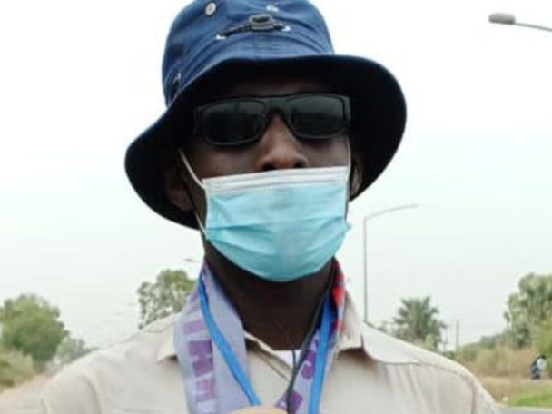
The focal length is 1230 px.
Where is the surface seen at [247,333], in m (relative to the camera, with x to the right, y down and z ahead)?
(-0.05, 0.24, 2.37)

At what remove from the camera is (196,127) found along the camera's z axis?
238cm

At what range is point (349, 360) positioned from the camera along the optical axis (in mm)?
2407

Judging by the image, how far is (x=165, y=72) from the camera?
257 cm

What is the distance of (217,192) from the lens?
2.39m

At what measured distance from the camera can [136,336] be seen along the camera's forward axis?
243 cm

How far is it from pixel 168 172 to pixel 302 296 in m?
0.39

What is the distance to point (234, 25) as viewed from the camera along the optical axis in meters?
2.46

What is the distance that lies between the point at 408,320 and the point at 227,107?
58767 millimetres

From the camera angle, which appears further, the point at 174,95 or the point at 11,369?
the point at 11,369

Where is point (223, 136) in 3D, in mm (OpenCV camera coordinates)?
(-99, -133, 2335)

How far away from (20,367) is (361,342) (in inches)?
1398

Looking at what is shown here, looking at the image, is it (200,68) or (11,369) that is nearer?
(200,68)

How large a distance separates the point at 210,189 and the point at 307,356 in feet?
1.23

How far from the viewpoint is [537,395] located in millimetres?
33796

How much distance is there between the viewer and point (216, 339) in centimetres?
230

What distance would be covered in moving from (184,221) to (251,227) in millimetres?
275

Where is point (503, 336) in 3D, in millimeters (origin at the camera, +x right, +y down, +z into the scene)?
(8035, 4571, 43748)

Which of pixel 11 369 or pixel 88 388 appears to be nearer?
pixel 88 388

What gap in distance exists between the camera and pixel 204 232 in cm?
247

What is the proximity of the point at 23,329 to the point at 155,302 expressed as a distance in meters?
24.8
